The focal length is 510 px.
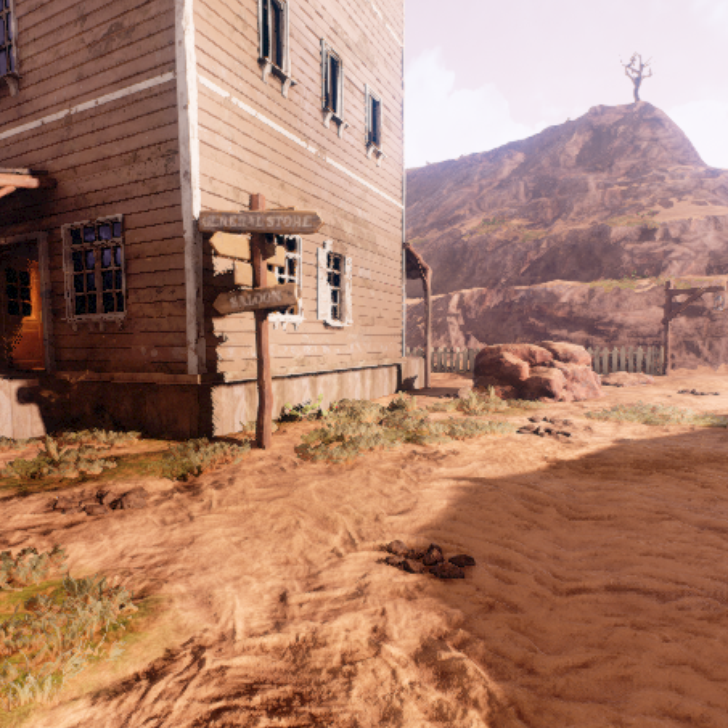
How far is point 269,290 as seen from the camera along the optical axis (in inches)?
254

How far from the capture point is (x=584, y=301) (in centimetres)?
2163

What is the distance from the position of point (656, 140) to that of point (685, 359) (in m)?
31.4

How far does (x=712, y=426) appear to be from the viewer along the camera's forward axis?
8322 millimetres

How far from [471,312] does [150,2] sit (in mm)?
18858

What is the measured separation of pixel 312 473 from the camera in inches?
213

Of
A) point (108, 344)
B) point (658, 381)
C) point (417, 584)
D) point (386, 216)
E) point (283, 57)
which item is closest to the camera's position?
point (417, 584)

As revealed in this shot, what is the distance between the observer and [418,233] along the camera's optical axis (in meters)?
40.9

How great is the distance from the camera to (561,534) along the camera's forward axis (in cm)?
405

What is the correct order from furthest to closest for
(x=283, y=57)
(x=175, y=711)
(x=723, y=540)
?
(x=283, y=57)
(x=723, y=540)
(x=175, y=711)

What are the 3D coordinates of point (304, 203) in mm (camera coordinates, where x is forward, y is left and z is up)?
(9512, 1115, 2903)

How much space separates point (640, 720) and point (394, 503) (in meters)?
2.69

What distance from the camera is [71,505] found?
4404 millimetres

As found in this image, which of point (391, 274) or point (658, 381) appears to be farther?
point (658, 381)

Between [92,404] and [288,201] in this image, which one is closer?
[92,404]

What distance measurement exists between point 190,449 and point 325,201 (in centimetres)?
610

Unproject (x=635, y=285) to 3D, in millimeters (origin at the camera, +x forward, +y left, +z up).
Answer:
(21835, -10917, 3107)

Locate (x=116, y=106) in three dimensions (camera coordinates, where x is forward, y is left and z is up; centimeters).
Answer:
(741, 359, 368)

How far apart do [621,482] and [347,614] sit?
367 centimetres

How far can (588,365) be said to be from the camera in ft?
42.7

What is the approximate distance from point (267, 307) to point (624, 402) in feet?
28.9

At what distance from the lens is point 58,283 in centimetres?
818

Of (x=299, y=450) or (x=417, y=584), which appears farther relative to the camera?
(x=299, y=450)
